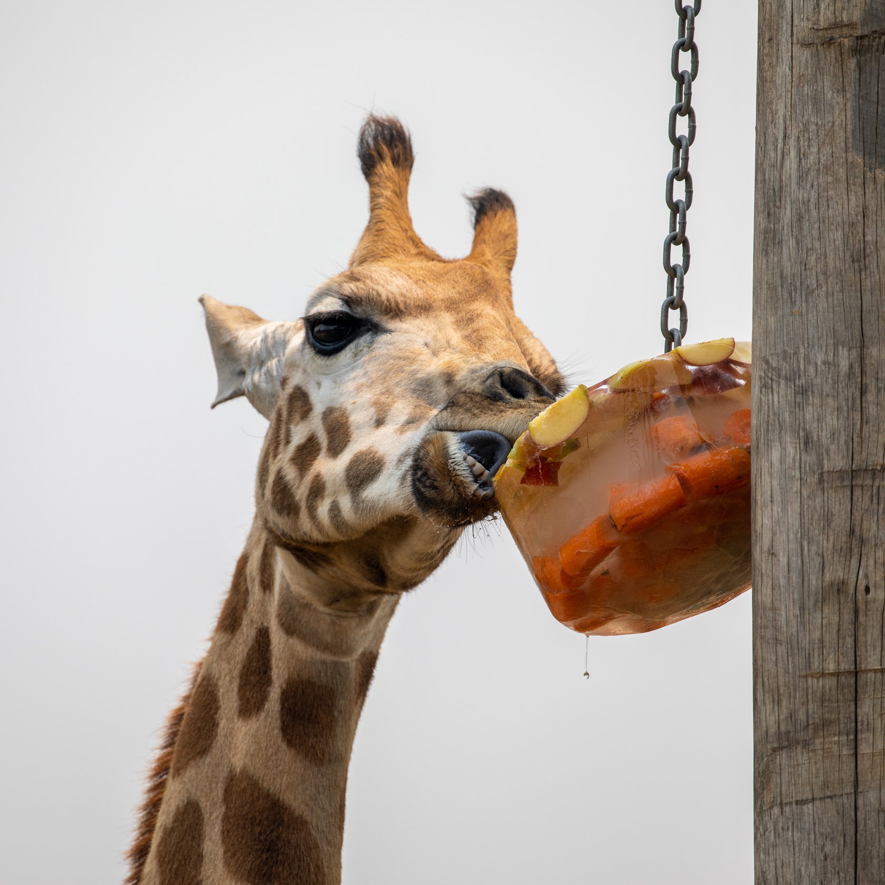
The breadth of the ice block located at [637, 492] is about 0.27 meters.
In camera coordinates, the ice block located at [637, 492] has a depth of 1.20 meters.
